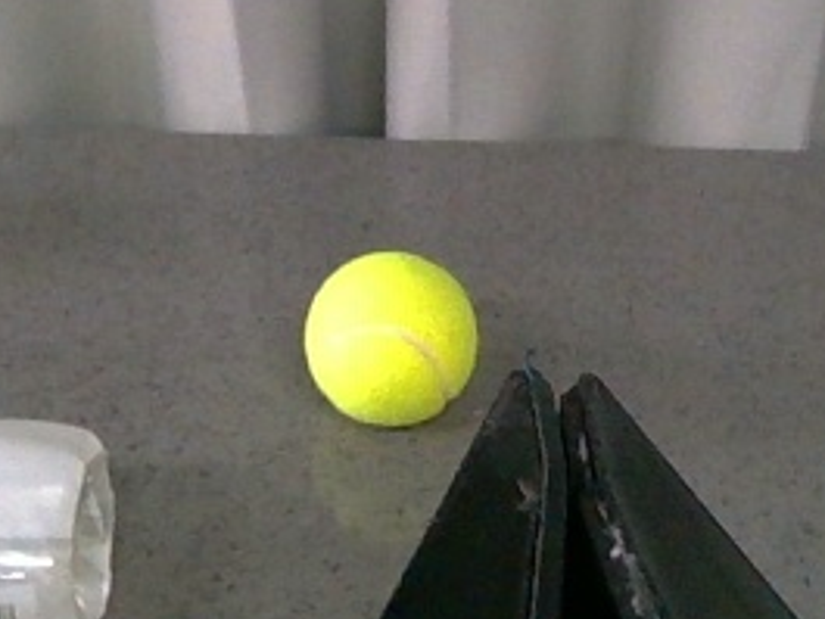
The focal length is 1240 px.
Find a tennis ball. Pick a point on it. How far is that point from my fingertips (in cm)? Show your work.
Where the fingertips would meet: pixel (522, 408), depth ≈ 10.0 cm
Tennis ball: pixel (393, 331), depth ≈ 46.3 cm
Forward = object depth − fingertip depth = 46.3 − 10.0 = 36.3 cm
Right of the fingertips ≈ -1.9 cm
Down from the fingertips ≈ 5.3 cm
Distance = √(forward² + right² + down²) = √(36.3² + (-1.9)² + 5.3²) = 36.7 cm
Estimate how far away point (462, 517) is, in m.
0.08
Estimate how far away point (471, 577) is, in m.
0.07
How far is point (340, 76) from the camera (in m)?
0.70
